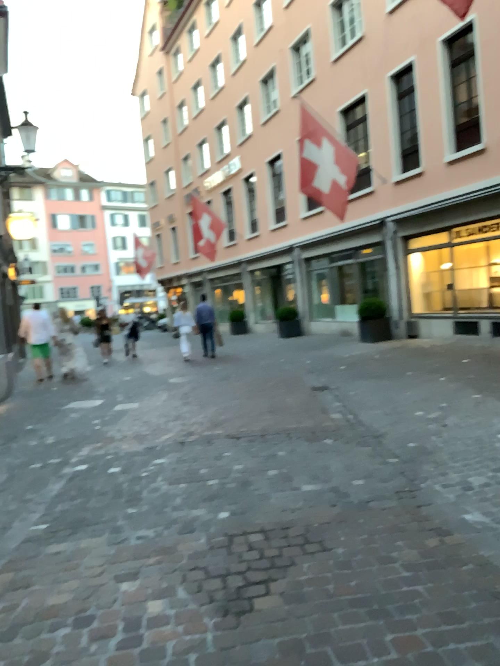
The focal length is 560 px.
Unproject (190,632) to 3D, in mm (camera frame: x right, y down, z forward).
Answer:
(-231, 1206, 2191)

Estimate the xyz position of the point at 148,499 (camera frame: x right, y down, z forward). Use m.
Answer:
(-0.68, 1.18, 3.77)

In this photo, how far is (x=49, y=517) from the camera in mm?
3605

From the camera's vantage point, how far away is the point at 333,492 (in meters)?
3.68

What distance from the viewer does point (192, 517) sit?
134 inches

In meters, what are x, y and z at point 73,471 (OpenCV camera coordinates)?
(-1.45, 1.20, 4.59)

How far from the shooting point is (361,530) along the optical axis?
119 inches

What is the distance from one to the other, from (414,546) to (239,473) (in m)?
1.66

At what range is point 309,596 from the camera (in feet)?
7.83

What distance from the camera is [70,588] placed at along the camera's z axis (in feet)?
8.66

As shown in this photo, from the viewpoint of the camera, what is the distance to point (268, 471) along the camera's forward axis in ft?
13.8

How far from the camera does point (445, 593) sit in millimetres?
2350

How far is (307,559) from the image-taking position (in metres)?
2.73

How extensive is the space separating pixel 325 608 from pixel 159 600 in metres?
0.73
